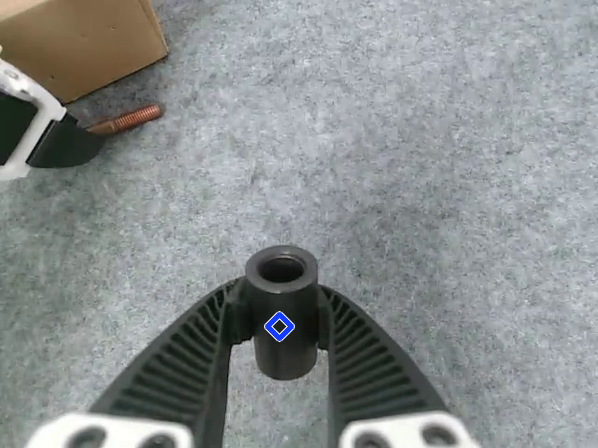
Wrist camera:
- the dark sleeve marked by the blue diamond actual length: 4.3 cm
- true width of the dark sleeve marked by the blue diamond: 2.0 cm
